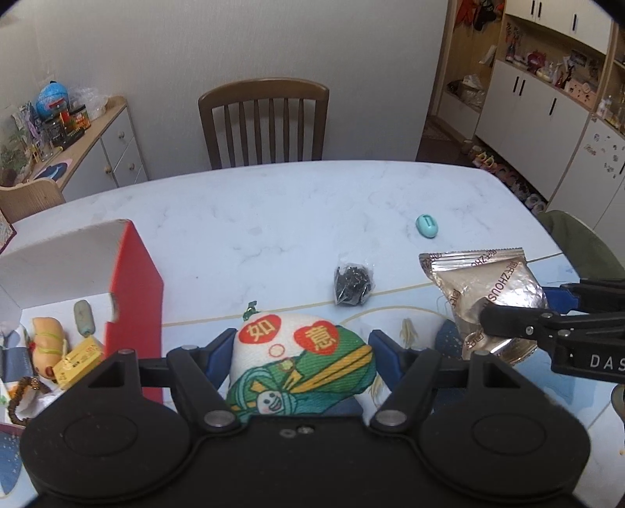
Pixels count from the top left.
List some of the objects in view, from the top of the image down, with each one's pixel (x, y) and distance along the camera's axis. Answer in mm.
1. brown wooden chair: [256, 90], 851 mm
2. white wooden cabinet: [94, 175], 612 mm
3. gray-green oval object: [426, 224], 399 mm
4. red and white box: [108, 265], 289 mm
5. clear bag of black items: [354, 284], 317 mm
6. gray-green oval object: [84, 319], 276 mm
7. yellow small box: [79, 362], 227 mm

